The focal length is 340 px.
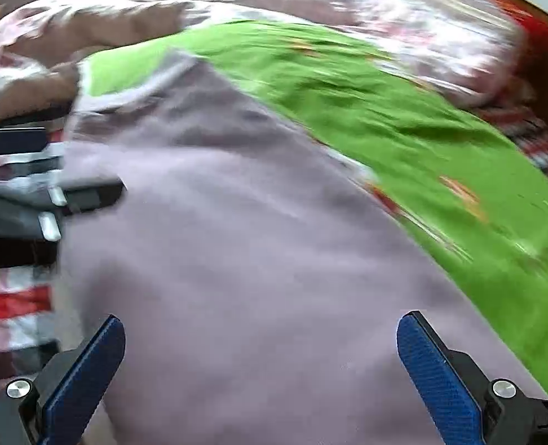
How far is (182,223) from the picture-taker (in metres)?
0.203

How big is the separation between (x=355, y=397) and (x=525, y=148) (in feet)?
3.600

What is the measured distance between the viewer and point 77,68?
1.789 ft

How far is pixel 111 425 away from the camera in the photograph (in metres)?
0.123

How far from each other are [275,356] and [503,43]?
122.2 centimetres

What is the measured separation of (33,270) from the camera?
1.184 feet

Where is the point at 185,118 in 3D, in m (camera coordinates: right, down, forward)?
(-0.072, -0.085, 0.266)

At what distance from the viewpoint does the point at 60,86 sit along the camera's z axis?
0.529 m

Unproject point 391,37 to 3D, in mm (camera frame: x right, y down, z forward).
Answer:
(414, -645, 1024)

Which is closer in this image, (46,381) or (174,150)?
(46,381)

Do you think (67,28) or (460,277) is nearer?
(460,277)

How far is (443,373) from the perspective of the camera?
0.256 ft

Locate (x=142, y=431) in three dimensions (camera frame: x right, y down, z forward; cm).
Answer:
(-5.8, 9.3, 12.3)

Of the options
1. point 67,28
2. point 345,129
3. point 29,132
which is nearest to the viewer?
point 29,132

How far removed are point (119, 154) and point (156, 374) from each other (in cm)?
17.5

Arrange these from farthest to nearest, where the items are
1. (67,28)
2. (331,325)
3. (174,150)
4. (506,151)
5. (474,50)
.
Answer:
(474,50)
(67,28)
(506,151)
(174,150)
(331,325)

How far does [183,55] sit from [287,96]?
4.37 inches

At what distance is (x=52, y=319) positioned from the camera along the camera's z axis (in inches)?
13.19

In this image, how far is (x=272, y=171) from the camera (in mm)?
240

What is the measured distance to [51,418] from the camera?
0.056 m

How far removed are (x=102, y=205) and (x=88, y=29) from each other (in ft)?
2.050

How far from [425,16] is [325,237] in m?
1.257

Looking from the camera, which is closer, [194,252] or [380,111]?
[194,252]
